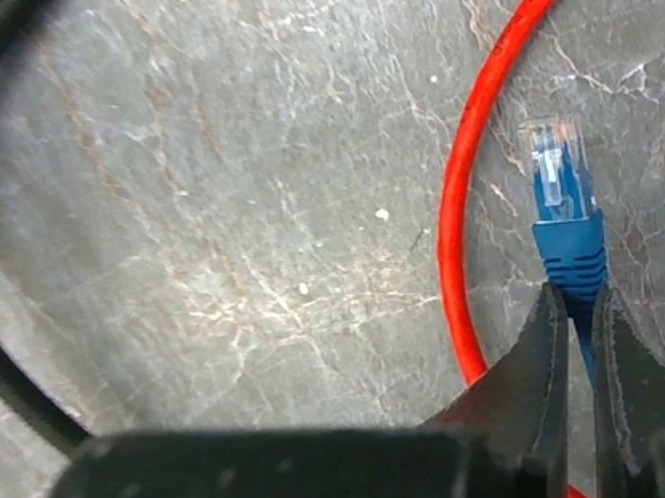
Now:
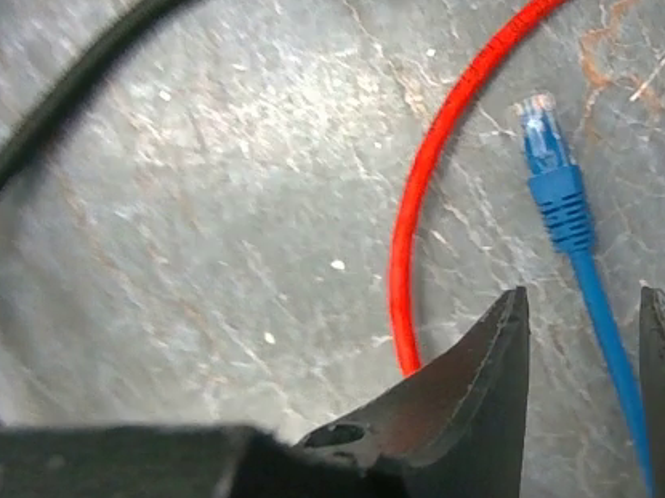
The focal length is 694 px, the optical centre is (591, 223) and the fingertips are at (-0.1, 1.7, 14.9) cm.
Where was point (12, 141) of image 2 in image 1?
out of view
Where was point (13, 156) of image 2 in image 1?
out of view
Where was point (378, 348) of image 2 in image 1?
[423, 308]
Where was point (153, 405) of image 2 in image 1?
[174, 350]
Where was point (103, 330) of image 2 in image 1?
[116, 265]
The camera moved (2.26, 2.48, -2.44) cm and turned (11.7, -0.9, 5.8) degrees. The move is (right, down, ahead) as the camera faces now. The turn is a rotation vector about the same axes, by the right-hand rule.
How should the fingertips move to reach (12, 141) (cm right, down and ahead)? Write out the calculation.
Match in image 1: out of view, so can't triangulate
Depth ≈ 17.0 cm
Right of the camera ≈ -14.4 cm
Down from the camera ≈ -2.0 cm
Offset = (right, down, depth) - fingertips = (-14.4, -2.0, 17.0) - (-0.1, 1.7, 14.9) = (-14.3, -3.7, 2.1) cm
Would the fingertips close on that exact spot? no
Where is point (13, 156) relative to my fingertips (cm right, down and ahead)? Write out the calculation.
Match in image 1: out of view, so can't triangulate
Depth ≈ 17.0 cm
Right of the camera ≈ -14.3 cm
Down from the camera ≈ -1.7 cm
Offset = (right, down, depth) - fingertips = (-14.3, -1.7, 17.0) - (-0.1, 1.7, 14.9) = (-14.2, -3.4, 2.1) cm
Would the fingertips close on that exact spot? no
